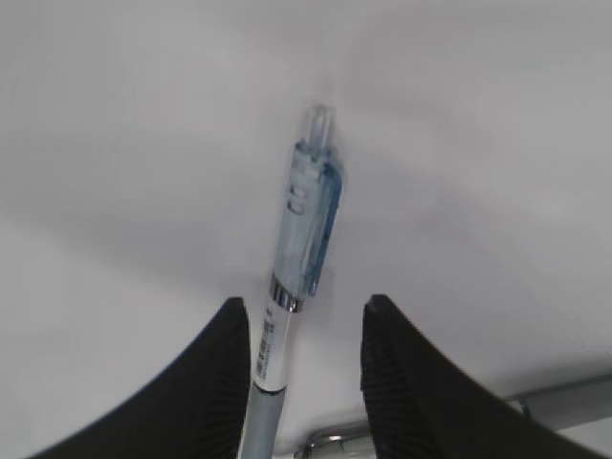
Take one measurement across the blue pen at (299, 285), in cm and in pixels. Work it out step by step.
Real size ~ 1.4 cm
Endpoints: (271, 280), (315, 288)
Size in pixels = sqrt((315 - 271)**2 + (288 - 280)**2) = 45 px
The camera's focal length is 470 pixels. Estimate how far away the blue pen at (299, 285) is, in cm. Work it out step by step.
Distance = focal length * real size / size in pixels = 470 * 1.4 / 45 = 14.6 cm
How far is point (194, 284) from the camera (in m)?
0.16
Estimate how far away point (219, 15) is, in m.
0.13
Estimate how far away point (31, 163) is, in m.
0.15
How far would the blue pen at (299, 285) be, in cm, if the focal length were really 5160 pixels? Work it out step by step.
Distance = focal length * real size / size in pixels = 5160 * 1.4 / 45 = 160.5 cm
